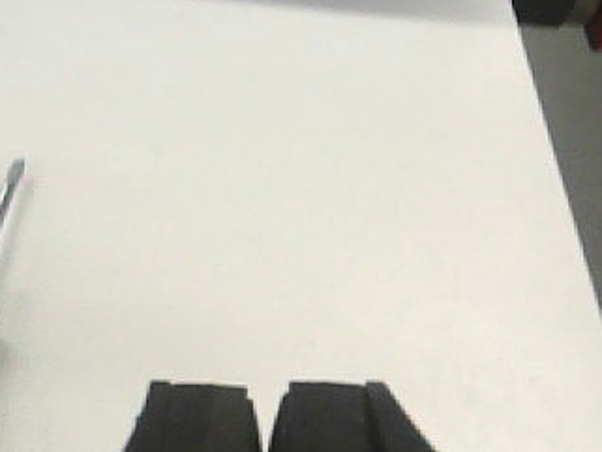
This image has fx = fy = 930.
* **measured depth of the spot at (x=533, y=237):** 49.3 centimeters.
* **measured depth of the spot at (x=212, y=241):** 46.2 centimeters.
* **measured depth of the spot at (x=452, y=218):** 49.4 centimeters.
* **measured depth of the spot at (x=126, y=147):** 50.2 centimeters.
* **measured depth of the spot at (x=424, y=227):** 48.7 centimeters.
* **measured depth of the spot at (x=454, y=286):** 46.1 centimeters.
